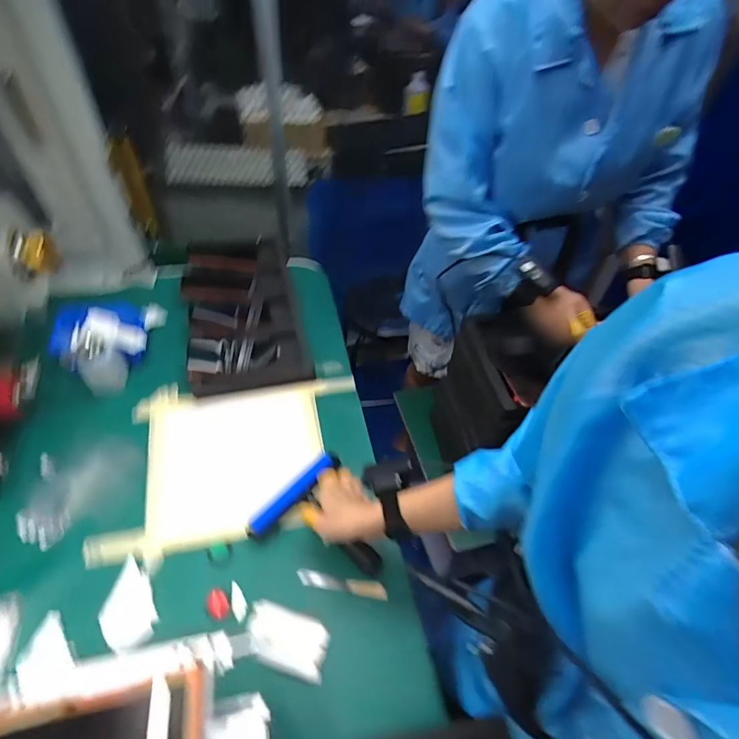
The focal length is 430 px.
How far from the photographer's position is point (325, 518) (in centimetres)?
53.3

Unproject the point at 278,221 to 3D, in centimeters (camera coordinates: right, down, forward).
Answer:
(-28.9, -47.2, 137.2)

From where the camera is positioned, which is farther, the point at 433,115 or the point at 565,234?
the point at 565,234

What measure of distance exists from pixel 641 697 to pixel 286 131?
1.375 metres

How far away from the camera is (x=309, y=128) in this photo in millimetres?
1254

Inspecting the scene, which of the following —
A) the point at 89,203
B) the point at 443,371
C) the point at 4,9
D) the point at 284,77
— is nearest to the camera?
the point at 4,9

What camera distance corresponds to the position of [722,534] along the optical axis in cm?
16.9

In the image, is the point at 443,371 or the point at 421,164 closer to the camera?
the point at 443,371

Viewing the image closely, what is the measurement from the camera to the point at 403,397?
3.408 ft

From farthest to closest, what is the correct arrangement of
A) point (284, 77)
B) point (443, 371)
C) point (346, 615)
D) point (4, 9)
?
point (284, 77) > point (443, 371) > point (4, 9) > point (346, 615)

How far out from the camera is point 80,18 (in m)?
1.104

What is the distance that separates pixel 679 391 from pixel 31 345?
0.910m

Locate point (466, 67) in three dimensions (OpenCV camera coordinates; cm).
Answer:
(12.3, -38.5, 54.9)

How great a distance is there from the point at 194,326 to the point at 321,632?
1.774 feet

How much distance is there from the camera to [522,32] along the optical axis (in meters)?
0.515

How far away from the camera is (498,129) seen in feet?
1.940

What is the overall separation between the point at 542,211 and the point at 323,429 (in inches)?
20.35

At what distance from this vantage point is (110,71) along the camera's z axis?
1258 millimetres

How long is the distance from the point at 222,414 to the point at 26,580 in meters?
0.338

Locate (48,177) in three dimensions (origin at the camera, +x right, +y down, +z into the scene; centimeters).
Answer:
(-57.3, -34.3, 76.8)

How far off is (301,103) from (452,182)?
33.76 inches

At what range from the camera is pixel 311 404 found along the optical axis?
30.91 inches
